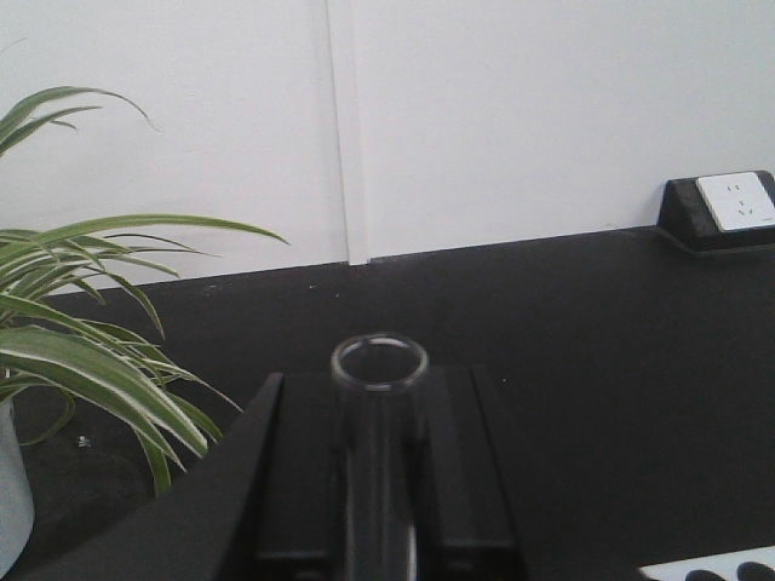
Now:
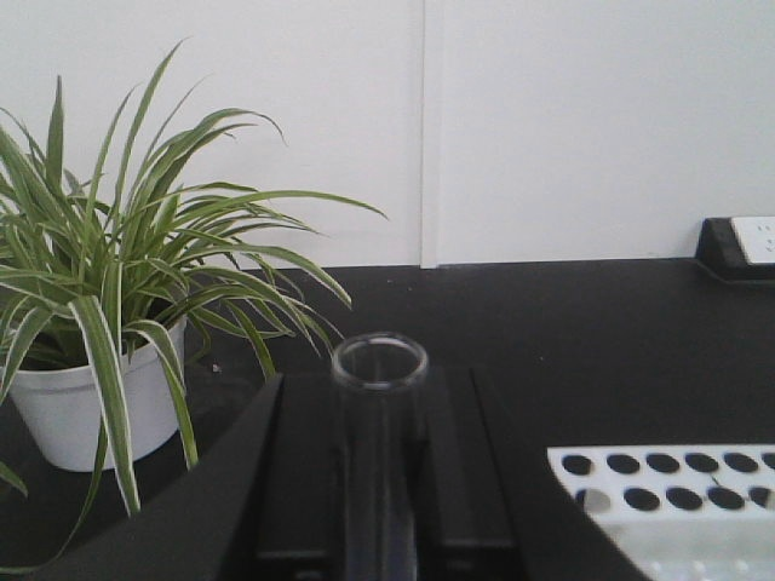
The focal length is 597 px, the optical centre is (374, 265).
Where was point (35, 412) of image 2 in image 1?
out of view
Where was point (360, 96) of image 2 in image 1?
[249, 58]
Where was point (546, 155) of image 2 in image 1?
[486, 120]
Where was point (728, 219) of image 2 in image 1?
[693, 180]
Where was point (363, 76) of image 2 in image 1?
[251, 32]
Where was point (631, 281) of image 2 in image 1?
[592, 262]
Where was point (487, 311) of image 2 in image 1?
[431, 319]
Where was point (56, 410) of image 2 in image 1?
out of view
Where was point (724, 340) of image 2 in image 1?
[710, 333]
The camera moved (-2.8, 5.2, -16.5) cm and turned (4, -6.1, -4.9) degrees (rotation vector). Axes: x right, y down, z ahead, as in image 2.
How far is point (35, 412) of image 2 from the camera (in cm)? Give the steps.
Match in image 1: out of view, so can't triangulate
Estimated depth ≈ 52.9 cm
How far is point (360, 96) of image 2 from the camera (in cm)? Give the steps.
Match in image 1: (249, 58)
Lens distortion: small
Without the rotation = (249, 58) rotated by (-4, 6.1, 4.9) degrees = (332, 99)
Disparity in x = 332 - 360 = -28 px
Pixels from centre = 332 - 374 = -42 px
Depth = (focal length · move right - pixels from centre · move ahead) / disparity = (597 · (-2.8) - (-42) · (-16.5)) / (-28) = (-1671.6 - 693) / (-28) = -2364.6 / (-28) = 84.5 cm
